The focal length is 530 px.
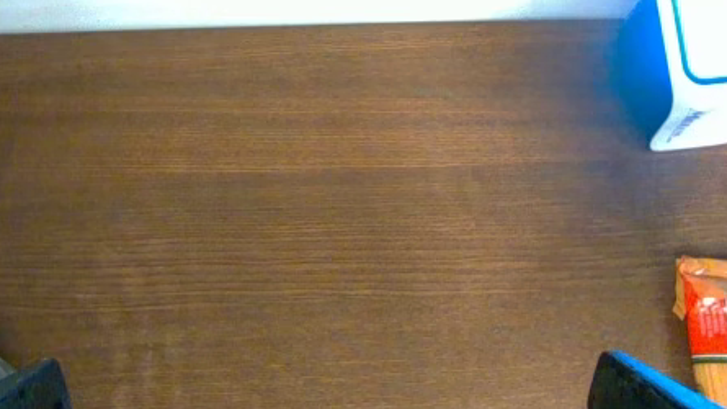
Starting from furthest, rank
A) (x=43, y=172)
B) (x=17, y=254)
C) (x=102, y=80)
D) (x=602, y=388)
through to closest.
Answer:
(x=102, y=80) → (x=43, y=172) → (x=17, y=254) → (x=602, y=388)

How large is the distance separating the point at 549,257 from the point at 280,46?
0.947ft

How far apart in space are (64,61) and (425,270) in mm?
362

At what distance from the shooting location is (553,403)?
1.212 ft

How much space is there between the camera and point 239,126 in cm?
43.8

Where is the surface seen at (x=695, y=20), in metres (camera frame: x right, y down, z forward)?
(0.249, -0.138, 0.408)

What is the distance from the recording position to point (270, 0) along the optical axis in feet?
1.50

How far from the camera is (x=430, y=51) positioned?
1.568 ft

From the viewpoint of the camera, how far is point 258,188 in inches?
16.44

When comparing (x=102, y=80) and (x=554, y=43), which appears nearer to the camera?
(x=102, y=80)

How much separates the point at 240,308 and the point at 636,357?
0.929 ft

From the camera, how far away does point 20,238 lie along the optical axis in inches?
15.37

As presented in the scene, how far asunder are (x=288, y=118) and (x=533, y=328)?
0.824 feet

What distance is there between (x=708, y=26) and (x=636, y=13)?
57mm

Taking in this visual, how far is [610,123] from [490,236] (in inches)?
5.99

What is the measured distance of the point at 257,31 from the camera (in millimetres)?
476

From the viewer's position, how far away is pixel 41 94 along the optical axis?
440 mm

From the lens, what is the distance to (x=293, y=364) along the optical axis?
0.37 meters

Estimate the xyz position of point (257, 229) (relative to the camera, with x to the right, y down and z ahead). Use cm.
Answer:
(-8.2, 1.9, 40.5)

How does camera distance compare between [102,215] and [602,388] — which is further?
[102,215]

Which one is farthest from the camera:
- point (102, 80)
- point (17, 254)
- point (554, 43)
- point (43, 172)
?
point (554, 43)

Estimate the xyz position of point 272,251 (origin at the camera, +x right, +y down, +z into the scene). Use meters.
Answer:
(-0.070, 0.035, 0.399)

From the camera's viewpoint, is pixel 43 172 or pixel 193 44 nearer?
pixel 43 172
